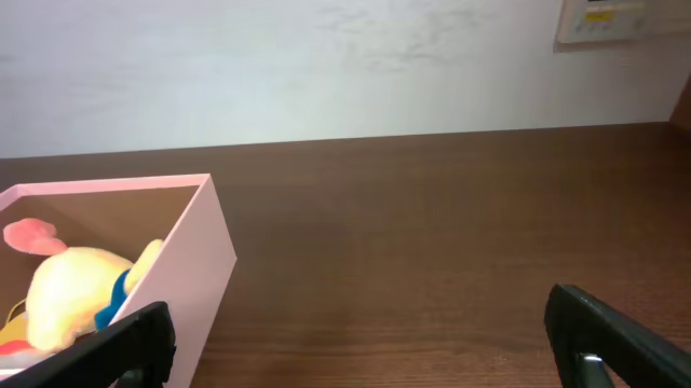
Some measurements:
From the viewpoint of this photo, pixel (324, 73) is 56.1 centimeters away.
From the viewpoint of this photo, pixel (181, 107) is 59.5 centimeters away.
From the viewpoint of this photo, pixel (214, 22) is 52.5 centimeters away.
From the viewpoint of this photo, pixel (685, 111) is 56.9 centimeters away.
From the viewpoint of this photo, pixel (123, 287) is 25.6 centimeters away.
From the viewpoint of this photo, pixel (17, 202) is 31.6 centimeters away.
